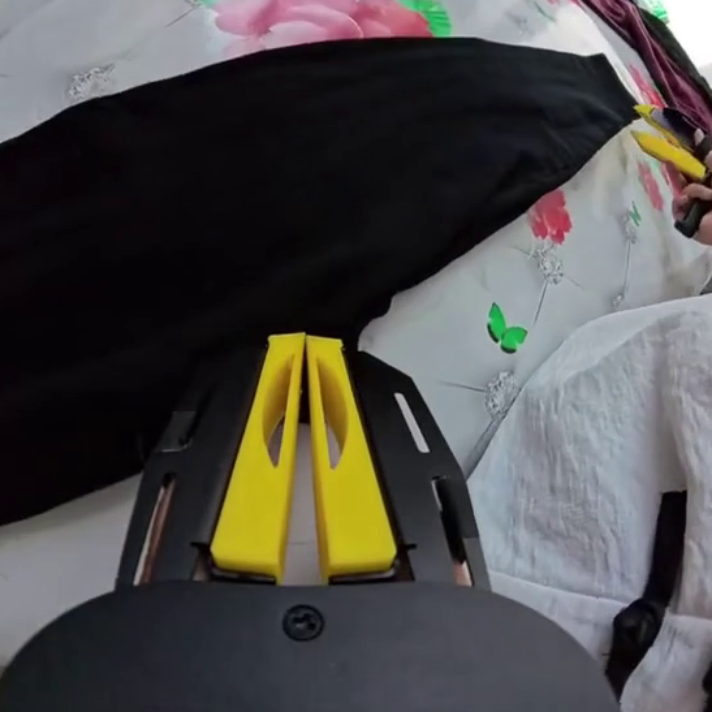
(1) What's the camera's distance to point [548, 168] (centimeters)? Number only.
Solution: 30.5
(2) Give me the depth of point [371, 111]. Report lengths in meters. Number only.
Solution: 0.229
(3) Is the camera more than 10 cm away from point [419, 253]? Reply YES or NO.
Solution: YES
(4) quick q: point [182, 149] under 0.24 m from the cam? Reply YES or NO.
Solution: YES
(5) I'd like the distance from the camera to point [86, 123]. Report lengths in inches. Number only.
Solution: 6.0
